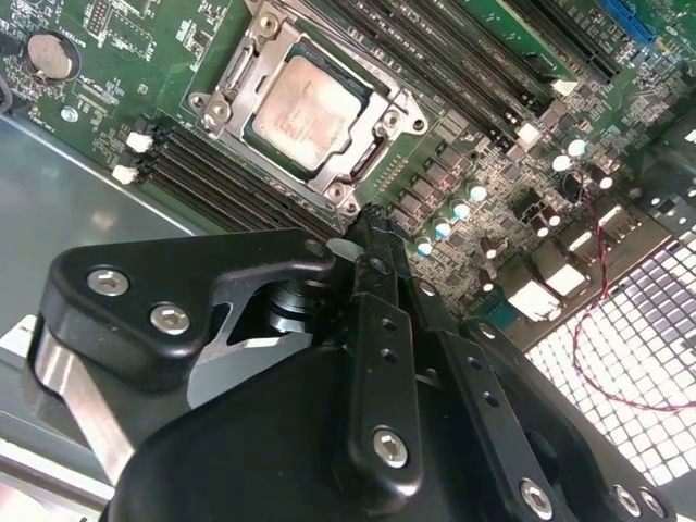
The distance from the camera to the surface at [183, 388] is seven centimetres.
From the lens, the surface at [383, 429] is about six centimetres away.
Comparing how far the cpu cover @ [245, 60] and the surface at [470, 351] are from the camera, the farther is the cpu cover @ [245, 60].
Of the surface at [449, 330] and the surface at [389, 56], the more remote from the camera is the surface at [389, 56].
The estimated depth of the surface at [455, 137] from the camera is twenty-one centimetres.
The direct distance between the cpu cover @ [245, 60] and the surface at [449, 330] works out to sixteen centimetres.
